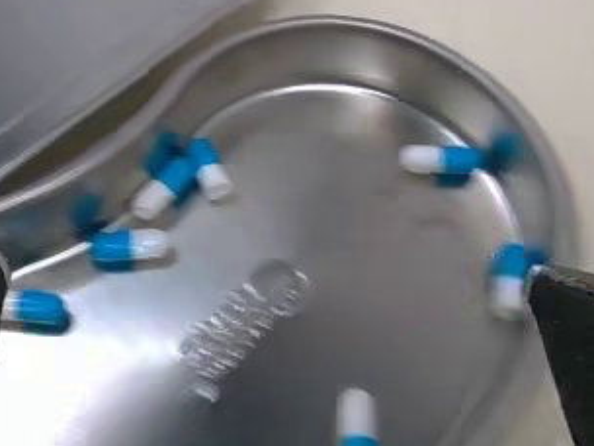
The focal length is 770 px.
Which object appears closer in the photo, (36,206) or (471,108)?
(36,206)

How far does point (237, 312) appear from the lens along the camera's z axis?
0.631ft

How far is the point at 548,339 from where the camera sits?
10.3 centimetres

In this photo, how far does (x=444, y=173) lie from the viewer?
21.5cm

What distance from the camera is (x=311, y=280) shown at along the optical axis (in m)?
0.198

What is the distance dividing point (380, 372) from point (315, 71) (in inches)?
3.67

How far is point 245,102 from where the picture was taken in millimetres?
226

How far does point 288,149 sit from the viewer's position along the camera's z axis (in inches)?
8.65

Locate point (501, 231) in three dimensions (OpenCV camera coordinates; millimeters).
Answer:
(53, 3, 208)

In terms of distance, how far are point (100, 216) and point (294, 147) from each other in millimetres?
59

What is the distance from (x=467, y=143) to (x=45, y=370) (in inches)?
5.09

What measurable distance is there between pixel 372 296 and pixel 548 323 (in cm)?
9.4

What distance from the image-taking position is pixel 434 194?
213mm

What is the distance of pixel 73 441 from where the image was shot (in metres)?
0.171

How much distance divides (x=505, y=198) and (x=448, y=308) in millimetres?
37

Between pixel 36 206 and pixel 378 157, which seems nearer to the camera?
pixel 36 206

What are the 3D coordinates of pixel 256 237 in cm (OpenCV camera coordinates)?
(-1.1, 0.4, 20.4)

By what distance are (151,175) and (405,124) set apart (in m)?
0.075

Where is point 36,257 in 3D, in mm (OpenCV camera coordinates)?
(-68, 9, 191)

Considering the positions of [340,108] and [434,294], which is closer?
[434,294]

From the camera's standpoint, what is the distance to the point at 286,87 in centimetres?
23.0
